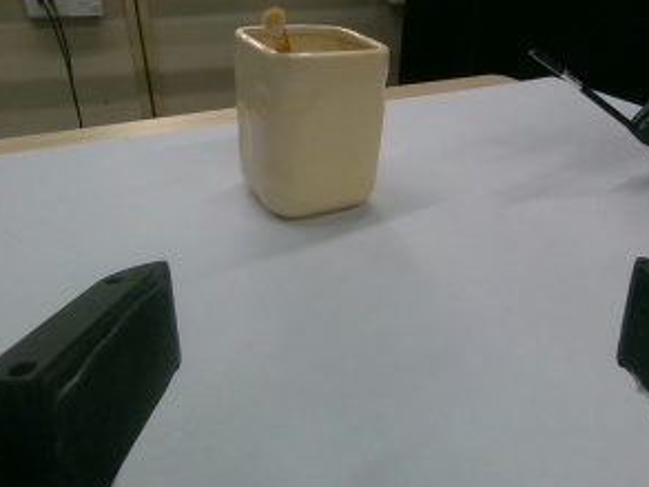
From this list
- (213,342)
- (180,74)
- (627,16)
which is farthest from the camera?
(180,74)

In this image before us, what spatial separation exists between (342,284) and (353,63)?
13.0 cm

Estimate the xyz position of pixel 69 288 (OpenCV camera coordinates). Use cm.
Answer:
(-13.7, 2.5, 26.4)

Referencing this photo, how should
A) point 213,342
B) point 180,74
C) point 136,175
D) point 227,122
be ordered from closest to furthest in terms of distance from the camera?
point 213,342, point 136,175, point 227,122, point 180,74

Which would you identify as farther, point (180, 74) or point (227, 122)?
point (180, 74)

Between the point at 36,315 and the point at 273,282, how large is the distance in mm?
120

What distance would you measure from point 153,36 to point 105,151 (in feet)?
3.754

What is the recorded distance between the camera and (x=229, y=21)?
148.4 centimetres

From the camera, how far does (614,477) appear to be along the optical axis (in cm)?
18.2

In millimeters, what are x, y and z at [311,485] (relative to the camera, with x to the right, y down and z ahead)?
(-5, 90, 177)

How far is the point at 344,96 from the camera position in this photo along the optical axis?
0.290m

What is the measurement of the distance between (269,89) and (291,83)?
0.58 inches

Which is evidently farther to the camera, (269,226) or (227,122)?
(227,122)

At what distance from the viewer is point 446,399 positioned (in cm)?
21.1

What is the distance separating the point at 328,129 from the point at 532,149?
26.0cm

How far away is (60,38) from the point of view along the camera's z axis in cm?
124.8

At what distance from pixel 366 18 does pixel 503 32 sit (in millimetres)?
574

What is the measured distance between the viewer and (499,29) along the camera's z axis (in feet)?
4.545

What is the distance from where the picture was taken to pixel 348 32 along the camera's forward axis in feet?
1.082

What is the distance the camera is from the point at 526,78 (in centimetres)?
133.6

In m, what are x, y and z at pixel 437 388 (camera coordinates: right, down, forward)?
(0.052, 0.067, 0.216)

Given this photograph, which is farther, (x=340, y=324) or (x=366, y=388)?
(x=340, y=324)

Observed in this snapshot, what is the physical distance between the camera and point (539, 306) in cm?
26.7
